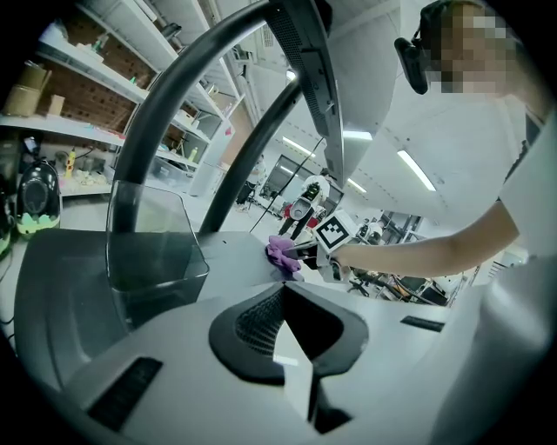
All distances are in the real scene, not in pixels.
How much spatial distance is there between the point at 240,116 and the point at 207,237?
4.162 meters

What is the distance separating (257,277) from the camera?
244 mm

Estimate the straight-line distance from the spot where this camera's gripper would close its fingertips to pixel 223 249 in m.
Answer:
0.201

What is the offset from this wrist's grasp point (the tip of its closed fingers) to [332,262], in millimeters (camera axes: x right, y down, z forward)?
(106, 42, 163)

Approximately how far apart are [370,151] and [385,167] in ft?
1.992

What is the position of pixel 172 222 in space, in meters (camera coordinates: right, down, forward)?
(-0.094, 0.003, 0.096)

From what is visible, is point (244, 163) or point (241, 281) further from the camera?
point (244, 163)

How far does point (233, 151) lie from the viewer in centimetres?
392.5

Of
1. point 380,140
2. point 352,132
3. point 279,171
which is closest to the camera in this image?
point 352,132

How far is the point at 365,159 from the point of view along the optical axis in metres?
2.983

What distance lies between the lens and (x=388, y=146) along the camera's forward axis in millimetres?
2031

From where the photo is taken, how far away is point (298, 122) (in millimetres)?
3236

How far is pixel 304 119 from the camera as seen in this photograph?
116.49 inches

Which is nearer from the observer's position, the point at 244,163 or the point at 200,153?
the point at 244,163

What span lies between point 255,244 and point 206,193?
2.940 metres

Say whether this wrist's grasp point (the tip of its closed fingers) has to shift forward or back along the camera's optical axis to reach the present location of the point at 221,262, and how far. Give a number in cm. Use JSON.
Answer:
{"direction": "forward", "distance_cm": 11.2}

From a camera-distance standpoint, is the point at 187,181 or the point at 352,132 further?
the point at 187,181

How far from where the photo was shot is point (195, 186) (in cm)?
213.3

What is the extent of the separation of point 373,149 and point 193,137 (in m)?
3.663

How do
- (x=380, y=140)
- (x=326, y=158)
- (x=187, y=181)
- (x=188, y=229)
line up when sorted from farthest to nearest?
(x=380, y=140), (x=187, y=181), (x=326, y=158), (x=188, y=229)

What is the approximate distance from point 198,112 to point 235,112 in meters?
1.380

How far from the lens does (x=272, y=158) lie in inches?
194.14

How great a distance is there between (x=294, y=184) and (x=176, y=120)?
4.552m

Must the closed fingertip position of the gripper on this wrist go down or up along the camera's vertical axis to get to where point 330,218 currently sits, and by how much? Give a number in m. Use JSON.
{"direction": "up", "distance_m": 0.055}

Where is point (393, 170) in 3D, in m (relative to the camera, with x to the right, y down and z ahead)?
(2.828, -1.216, 2.577)

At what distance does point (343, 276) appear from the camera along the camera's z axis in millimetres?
279

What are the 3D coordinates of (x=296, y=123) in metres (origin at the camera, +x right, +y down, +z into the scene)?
(0.452, -2.800, 3.335)
